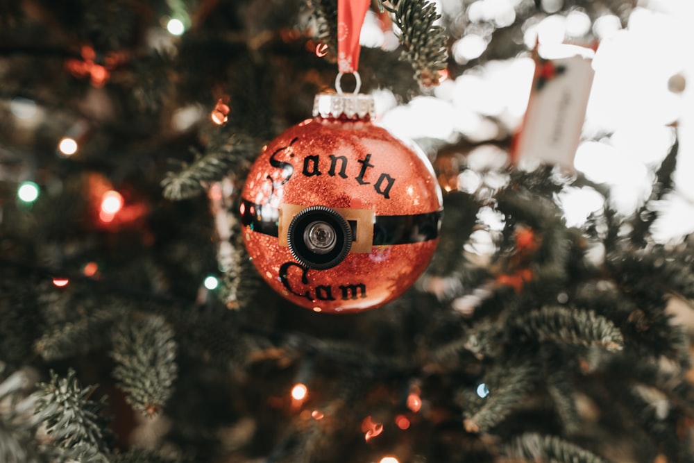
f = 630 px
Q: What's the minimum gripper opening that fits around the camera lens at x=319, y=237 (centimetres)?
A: 2.6 cm
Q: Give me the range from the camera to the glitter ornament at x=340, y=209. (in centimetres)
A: 24.7 cm
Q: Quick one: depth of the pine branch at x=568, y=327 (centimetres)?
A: 29.2 cm
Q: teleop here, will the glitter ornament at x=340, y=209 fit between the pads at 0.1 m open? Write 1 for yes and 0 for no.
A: 1
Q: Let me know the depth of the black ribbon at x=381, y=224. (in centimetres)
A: 25.2 cm
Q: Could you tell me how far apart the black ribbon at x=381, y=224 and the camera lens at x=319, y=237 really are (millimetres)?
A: 25 mm
